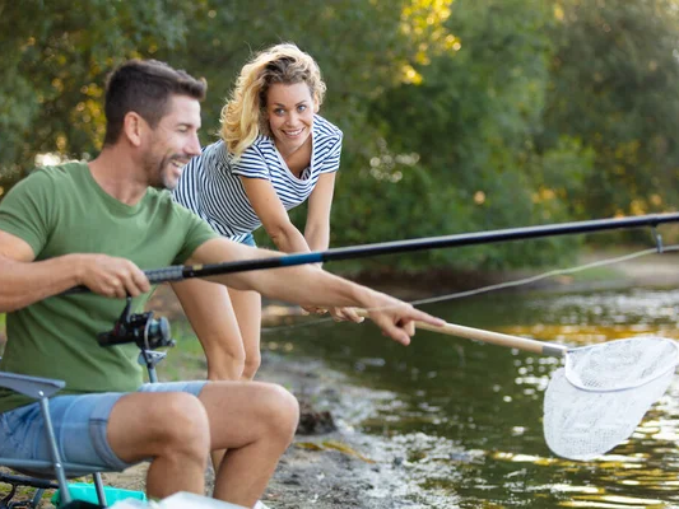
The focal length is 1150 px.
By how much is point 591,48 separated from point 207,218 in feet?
104

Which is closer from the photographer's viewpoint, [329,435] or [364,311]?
[364,311]

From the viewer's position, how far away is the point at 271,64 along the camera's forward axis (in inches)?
178

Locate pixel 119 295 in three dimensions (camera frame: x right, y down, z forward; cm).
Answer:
(-58, 11, 303)

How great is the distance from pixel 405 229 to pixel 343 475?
58.6ft

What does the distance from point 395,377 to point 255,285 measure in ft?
25.1

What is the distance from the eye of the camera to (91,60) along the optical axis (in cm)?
1443

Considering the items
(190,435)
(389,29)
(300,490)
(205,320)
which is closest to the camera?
(190,435)

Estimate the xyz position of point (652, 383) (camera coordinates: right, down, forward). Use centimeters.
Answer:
(96, 40, 354)

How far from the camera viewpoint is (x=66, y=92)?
15159mm

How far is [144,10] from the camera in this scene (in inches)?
476

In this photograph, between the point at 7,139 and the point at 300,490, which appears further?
the point at 7,139

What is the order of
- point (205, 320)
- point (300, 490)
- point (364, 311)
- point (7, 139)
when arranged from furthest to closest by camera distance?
1. point (7, 139)
2. point (300, 490)
3. point (205, 320)
4. point (364, 311)

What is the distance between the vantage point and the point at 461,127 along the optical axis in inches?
986

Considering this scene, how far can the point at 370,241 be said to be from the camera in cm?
2349

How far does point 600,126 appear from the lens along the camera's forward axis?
35.1 meters

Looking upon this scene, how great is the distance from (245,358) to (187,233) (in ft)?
4.27

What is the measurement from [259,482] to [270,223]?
4.82ft

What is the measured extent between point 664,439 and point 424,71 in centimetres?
1736

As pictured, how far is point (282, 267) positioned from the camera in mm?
3467

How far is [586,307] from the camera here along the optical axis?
18.5 meters

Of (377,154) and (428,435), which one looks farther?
(377,154)

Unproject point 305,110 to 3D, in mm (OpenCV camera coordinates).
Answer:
(-138, -579, 4620)
